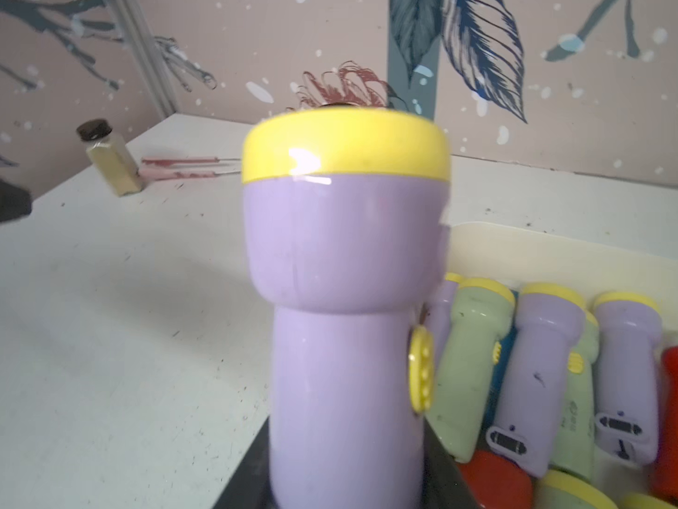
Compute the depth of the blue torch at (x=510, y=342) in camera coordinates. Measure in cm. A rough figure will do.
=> 24 centimetres
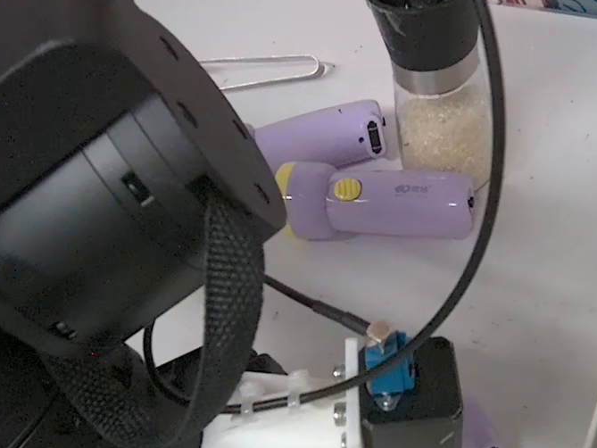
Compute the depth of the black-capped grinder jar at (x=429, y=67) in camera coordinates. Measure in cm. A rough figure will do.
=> 33 centimetres
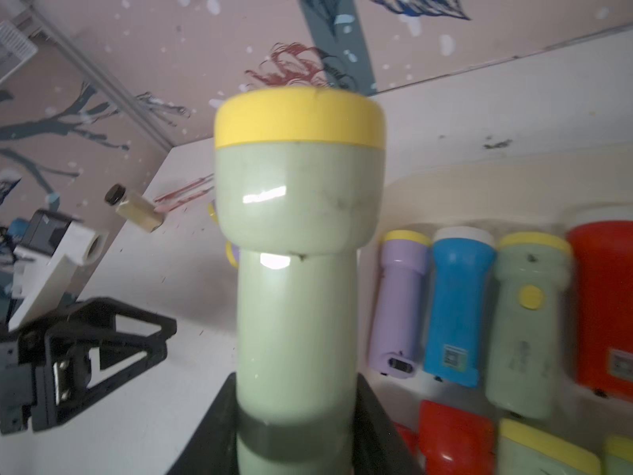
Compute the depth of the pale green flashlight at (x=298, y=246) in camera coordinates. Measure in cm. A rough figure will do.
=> 6 centimetres
